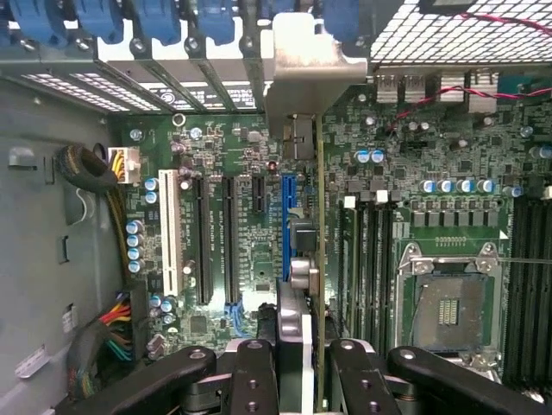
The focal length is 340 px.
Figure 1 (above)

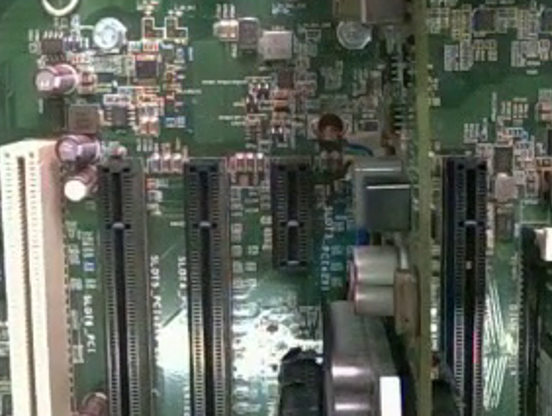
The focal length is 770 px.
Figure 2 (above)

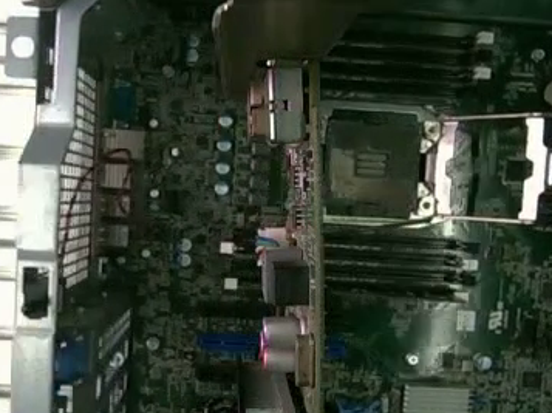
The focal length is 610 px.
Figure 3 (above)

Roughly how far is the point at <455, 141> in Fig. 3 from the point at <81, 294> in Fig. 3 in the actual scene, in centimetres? 23.4 cm
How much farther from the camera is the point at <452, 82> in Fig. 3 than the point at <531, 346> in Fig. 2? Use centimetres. 19.6 cm
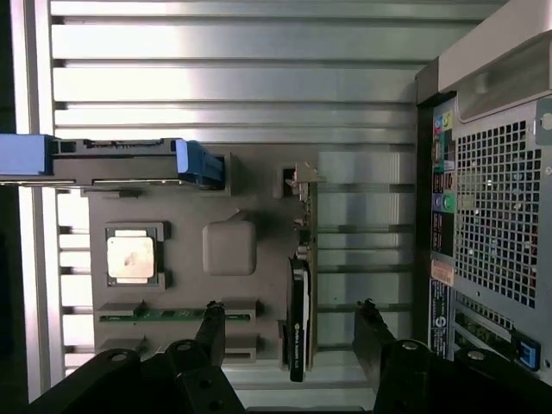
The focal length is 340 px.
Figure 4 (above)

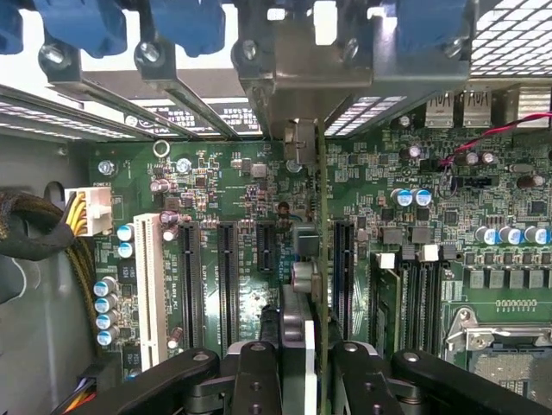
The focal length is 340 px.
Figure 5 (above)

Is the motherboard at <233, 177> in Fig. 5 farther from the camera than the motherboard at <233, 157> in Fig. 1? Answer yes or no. no
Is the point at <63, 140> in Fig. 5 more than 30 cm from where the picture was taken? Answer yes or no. no
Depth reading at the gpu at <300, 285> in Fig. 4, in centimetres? 25.2 cm
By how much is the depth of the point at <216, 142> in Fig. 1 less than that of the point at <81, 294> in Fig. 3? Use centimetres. 8.1 cm
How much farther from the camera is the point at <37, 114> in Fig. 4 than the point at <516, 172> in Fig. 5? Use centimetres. 14.9 cm
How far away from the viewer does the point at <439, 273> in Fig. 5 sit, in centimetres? 17.6 cm
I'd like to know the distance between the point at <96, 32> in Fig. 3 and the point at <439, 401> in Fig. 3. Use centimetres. 29.4 cm
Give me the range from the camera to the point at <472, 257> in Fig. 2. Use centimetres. 17.9 cm
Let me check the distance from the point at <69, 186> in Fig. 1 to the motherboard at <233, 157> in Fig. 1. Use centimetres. 10.1 cm
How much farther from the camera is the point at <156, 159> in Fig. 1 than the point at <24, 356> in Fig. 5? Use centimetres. 8.9 cm
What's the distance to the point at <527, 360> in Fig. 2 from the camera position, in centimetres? 19.0 cm
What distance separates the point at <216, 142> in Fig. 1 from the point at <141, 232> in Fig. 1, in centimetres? 8.2 cm
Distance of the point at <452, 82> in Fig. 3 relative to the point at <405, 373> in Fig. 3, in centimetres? 18.3 cm
